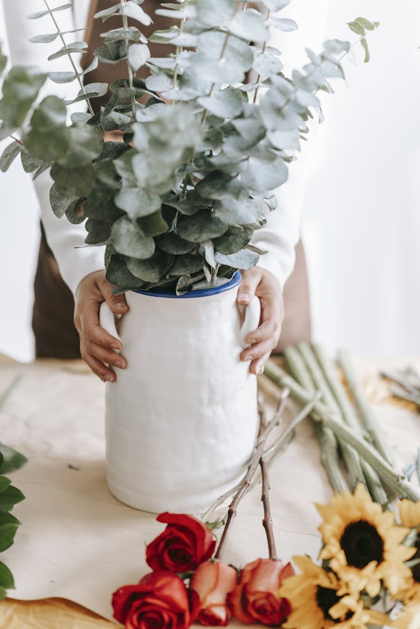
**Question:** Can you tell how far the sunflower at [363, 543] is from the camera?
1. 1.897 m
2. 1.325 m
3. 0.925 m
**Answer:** 3. 0.925 m

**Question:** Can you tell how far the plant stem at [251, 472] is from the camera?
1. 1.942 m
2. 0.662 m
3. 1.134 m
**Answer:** 3. 1.134 m

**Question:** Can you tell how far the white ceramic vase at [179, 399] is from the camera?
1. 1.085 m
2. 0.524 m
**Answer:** 1. 1.085 m

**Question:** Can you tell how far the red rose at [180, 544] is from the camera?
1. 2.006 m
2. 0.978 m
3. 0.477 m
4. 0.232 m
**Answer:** 2. 0.978 m

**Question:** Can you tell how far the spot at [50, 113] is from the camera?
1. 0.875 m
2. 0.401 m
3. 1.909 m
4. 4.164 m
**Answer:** 1. 0.875 m

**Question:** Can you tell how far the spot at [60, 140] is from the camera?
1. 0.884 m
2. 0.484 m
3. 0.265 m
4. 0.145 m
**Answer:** 1. 0.884 m

